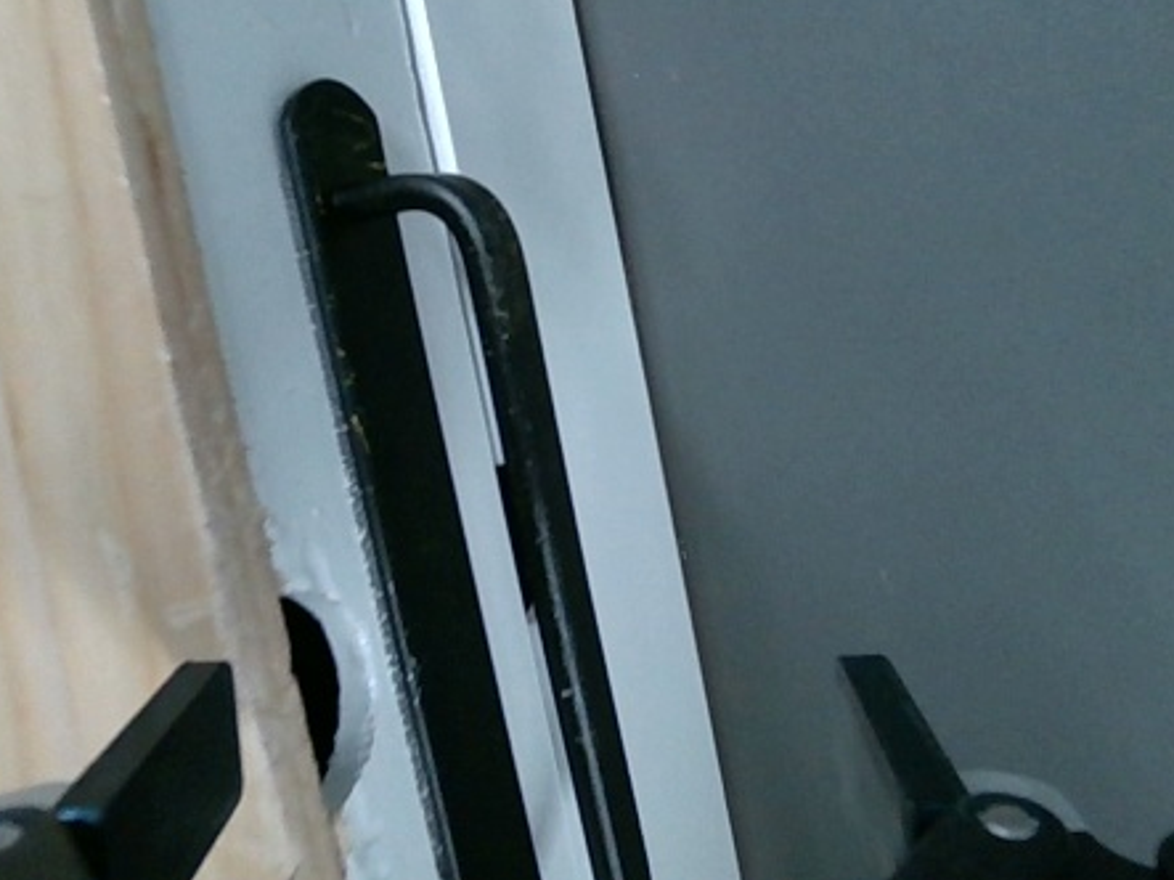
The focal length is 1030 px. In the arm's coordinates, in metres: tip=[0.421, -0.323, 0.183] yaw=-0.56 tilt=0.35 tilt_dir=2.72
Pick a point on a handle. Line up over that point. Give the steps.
Handle: at (345, 194)
Where the gripper would land: (769, 447)
Error right in the image ≈ -0.049 m
Error up in the image ≈ 0.085 m
Image right, in the arm's axes = (cos(yaw), sin(yaw)) = (cos(-0.56), sin(-0.56)) = (0.847, -0.531)
Image up, in the arm's axes = (-sin(yaw), cos(yaw)) = (0.531, 0.847)
Move = error right * image right + error up * image up = -0.049 * (0.847, -0.531) + 0.085 * (0.531, 0.847) = (0.004, 0.098) m
Goal = tip + move = (0.421, -0.323) + (0.004, 0.098) = (0.425, -0.225) m
Distance to move = sqrt(0.004^2 + 0.098^2) = 0.098 m
Already lined up (within 0.02 m)? 0.098 >= 0.02, so no
